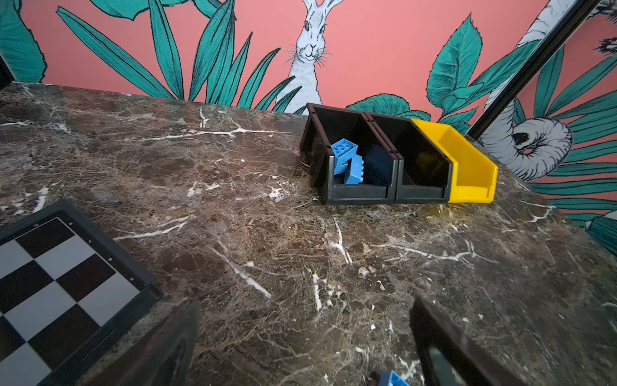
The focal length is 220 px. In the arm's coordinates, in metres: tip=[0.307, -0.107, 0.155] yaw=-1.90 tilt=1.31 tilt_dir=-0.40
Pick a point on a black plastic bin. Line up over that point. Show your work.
Black plastic bin: at (333, 124)
Where the gripper would land: (260, 378)
Offset right in the image ≈ 0.087 m
Offset up in the image ≈ 0.355 m
Image right, in the arm's axes = (cos(yaw), sin(yaw)) = (cos(-1.90), sin(-1.90)) = (-0.323, -0.946)
Image up, in the arm's axes = (-sin(yaw), cos(yaw)) = (0.946, -0.323)
Move = offset right × image right + offset up × image up = 0.087 × (-0.323, -0.946) + 0.355 × (0.946, -0.323) = (0.308, -0.197) m
New position = tip + move = (0.307, -0.107) + (0.308, -0.197) = (0.615, -0.304) m
Length of the move = √(0.308² + (-0.197)²) = 0.366 m
Lined up to begin with (within 0.02 m)? 0.366 ≥ 0.02, so no
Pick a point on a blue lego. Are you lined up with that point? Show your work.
Blue lego: at (354, 172)
Where the gripper would land: (260, 378)
Offset right in the image ≈ 0.120 m
Offset up in the image ≈ 0.250 m
Image right, in the arm's axes = (cos(yaw), sin(yaw)) = (cos(-1.90), sin(-1.90)) = (-0.323, -0.946)
Image up, in the arm's axes = (-sin(yaw), cos(yaw)) = (0.946, -0.323)
Move = offset right × image right + offset up × image up = 0.120 × (-0.323, -0.946) + 0.250 × (0.946, -0.323) = (0.198, -0.194) m
New position = tip + move = (0.307, -0.107) + (0.198, -0.194) = (0.505, -0.301) m
Length of the move = √(0.198² + (-0.194)²) = 0.277 m
Lined up (within 0.02 m)? 0.277 ≥ 0.02, so no
